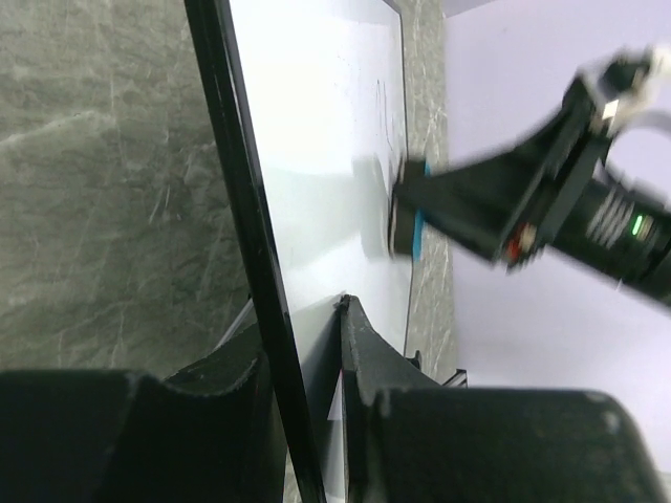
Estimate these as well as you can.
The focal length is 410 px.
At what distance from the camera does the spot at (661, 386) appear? 63.6cm
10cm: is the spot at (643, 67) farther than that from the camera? yes
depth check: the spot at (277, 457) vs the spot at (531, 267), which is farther the spot at (531, 267)
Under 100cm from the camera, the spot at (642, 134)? yes
